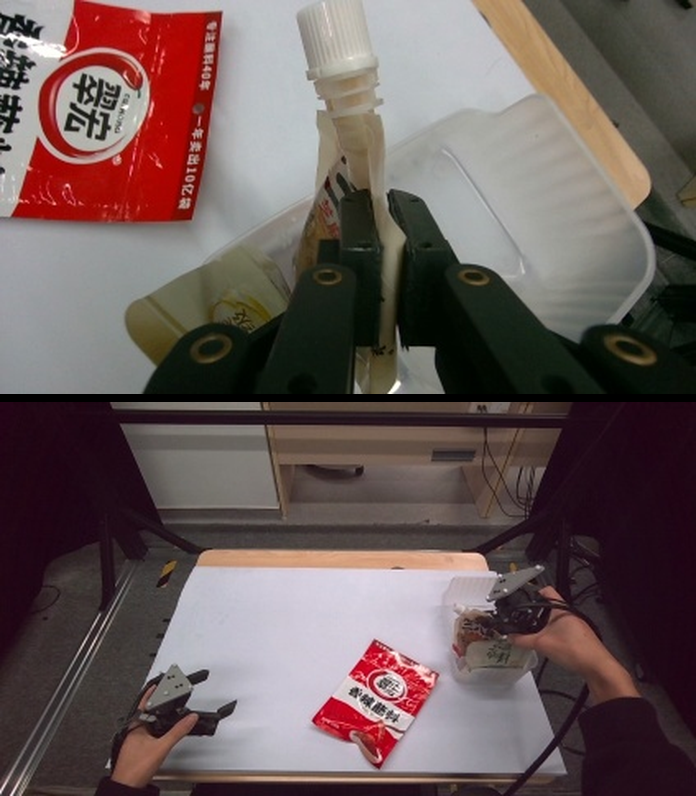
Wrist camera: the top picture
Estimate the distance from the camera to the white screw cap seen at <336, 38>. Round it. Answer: 9 cm
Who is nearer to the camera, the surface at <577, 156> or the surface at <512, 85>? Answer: the surface at <577, 156>
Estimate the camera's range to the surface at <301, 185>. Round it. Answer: 25 cm
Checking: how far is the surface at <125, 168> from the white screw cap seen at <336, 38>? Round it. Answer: 19 cm
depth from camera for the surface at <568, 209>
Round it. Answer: 24 cm
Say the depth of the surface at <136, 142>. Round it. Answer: 23 cm
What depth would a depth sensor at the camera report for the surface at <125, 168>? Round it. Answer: 22 cm
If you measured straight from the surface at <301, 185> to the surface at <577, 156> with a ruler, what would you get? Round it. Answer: 18 cm
